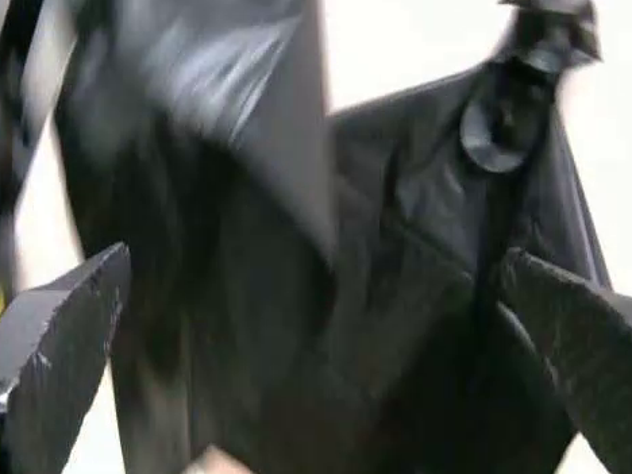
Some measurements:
The distance between the lens and the spot at pixel (355, 377) is 384 mm.
The distance from the camera to the spot at pixel (530, 70) is 356 mm.
Taking depth into account, the spot at pixel (355, 377) and the spot at pixel (530, 70) are 228 mm apart.
The Euclidean distance from the spot at pixel (530, 27) to the spot at pixel (440, 458) measures 257 mm.
The camera sees the spot at pixel (254, 407) at a depth of 417 mm.
The distance of the spot at pixel (334, 300) from the spot at pixel (400, 422) is about 93 mm.
The photo places the spot at pixel (334, 300) at a depth of 389 mm.
The distance between the lens and the spot at pixel (530, 27) is 348 mm.
